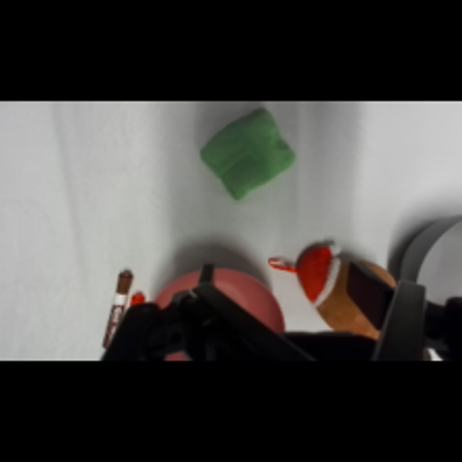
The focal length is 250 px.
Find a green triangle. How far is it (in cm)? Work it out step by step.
Pixel: (248, 153)
Endpoints: (216, 175), (280, 130)
Size in the image = √((280 − 216)² + (175 − 130)²) = 78 px
Actual size ≈ 9.6 cm
Distance from the camera = focal length × actual size / size in the image = 250 × 9.6 / 78 = 30.8 cm
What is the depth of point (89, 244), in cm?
33.5
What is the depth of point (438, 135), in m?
0.338
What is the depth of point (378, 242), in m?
0.361
